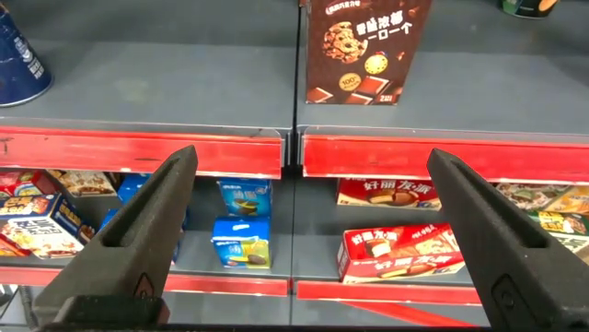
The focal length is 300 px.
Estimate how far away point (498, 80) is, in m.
0.340
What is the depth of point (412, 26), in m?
0.252
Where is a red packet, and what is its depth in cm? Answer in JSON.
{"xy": [396, 254], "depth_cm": 52.4}
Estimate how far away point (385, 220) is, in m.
0.666
